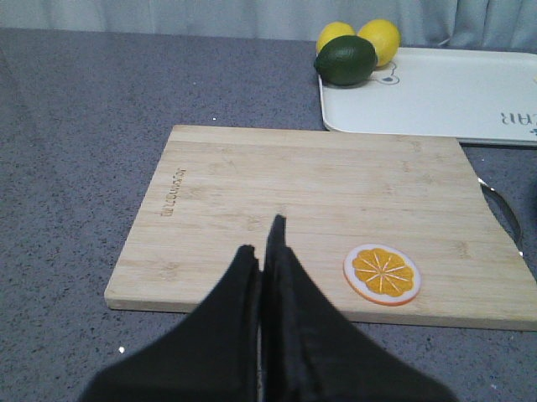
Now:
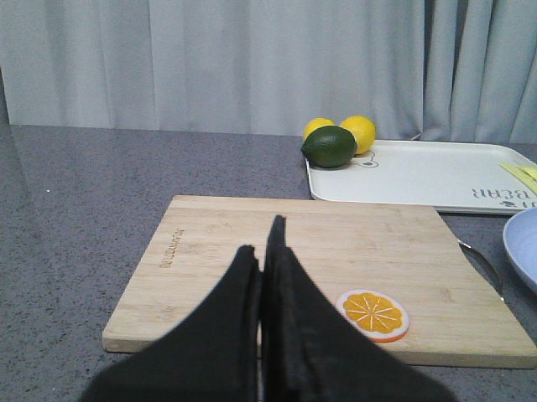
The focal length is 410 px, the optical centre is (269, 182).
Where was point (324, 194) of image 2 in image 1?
[337, 123]
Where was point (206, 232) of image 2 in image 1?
[209, 172]
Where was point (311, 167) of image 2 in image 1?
[325, 84]
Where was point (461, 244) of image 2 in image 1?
[482, 185]
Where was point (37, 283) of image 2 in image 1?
[35, 230]
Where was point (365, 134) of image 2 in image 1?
[387, 43]
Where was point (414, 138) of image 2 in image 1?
[442, 43]
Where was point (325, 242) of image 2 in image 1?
[337, 185]
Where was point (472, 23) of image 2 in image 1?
out of view
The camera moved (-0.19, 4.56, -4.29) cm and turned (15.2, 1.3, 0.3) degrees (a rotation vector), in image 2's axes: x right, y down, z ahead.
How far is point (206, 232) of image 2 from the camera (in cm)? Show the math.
In image 1: (209, 172)
Lens distortion: small
Corrected for the turn = (209, 172) rotated by (-15.2, -1.3, -0.3) degrees = (198, 283)
Shift in y = 283 - 232 = 51 px
Pixels from centre = 283 - 182 = 101 px
Depth = (focal length × move down - pixels from centre × move ahead) / shift = (410 × 4.56 - 101 × (-4.29)) / 51 = (1869.6 - (-433.29)) / 51 = 2302.89 / 51 = 45.2 cm
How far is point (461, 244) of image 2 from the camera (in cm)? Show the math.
In image 1: (482, 185)
Lens distortion: small
Corrected for the turn = (482, 185) rotated by (-15.2, -1.3, -0.3) degrees = (478, 295)
Shift in y = 295 - 244 = 51 px
Pixels from centre = 295 - 182 = 113 px
Depth = (focal length × move down - pixels from centre × move ahead) / shift = (410 × 4.56 - 113 × (-4.29)) / 51 = (1869.6 - (-484.77)) / 51 = 2354.37 / 51 = 46.2 cm
